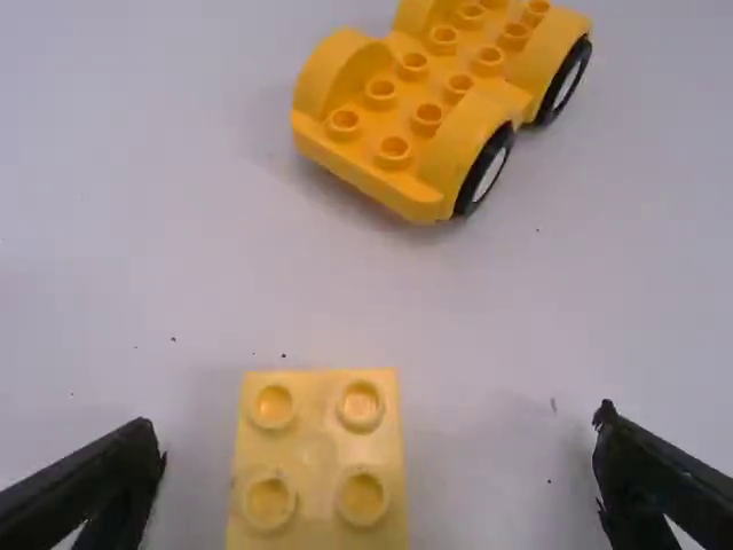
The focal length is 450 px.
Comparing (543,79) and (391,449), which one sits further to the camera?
(543,79)

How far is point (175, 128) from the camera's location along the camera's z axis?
14.8 centimetres

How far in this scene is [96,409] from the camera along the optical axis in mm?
105

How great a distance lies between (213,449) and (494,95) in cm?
11.8

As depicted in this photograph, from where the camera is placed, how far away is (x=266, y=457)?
0.081 meters

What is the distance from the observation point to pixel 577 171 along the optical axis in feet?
0.471

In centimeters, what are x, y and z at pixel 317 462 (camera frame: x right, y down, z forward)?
(-1.1, 3.3, 8.1)

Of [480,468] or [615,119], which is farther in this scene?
[615,119]

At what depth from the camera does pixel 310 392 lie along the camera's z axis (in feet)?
0.287

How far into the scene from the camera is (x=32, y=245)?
0.412 feet

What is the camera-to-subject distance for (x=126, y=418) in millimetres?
104

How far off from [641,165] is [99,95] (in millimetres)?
187

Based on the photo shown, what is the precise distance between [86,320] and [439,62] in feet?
0.405

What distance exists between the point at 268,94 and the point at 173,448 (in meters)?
0.118

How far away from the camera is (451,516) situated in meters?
0.096

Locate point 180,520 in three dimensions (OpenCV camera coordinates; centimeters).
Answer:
(-4.2, 5.1, 9.4)

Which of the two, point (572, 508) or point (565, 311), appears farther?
point (565, 311)
